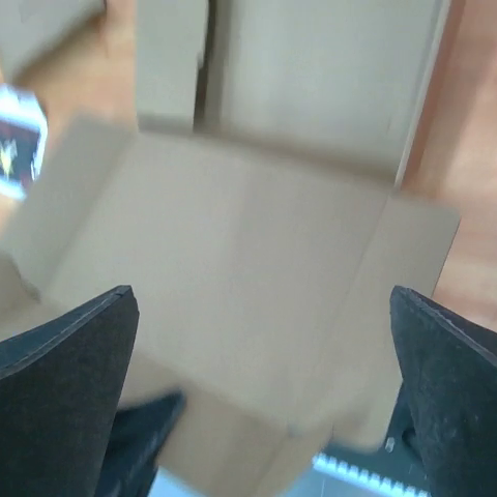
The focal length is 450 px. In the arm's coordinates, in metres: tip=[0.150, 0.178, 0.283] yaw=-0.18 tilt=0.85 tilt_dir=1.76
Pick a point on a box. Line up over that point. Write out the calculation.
Box: at (261, 245)
Spot straight below the gripper: (355, 247)
Gap right in the picture ≈ -0.072 m
Gap up in the picture ≈ -0.001 m
Picture right, in the arm's axes = (cos(yaw), sin(yaw)) = (cos(-0.18), sin(-0.18)) = (0.984, -0.179)
Picture up, in the arm's axes = (-sin(yaw), cos(yaw)) = (0.179, 0.984)
Move = gap right · picture right + gap up · picture up = -0.072 · (0.984, -0.179) + (-0.001) · (0.179, 0.984) = (-0.071, 0.012) m
Goal = tip + move = (0.150, 0.178) + (-0.071, 0.012) = (0.079, 0.190) m
Distance to move = √((-0.071)² + 0.012²) = 0.072 m
Lined up already (within 0.02 m)? 0.072 ≥ 0.02, so no
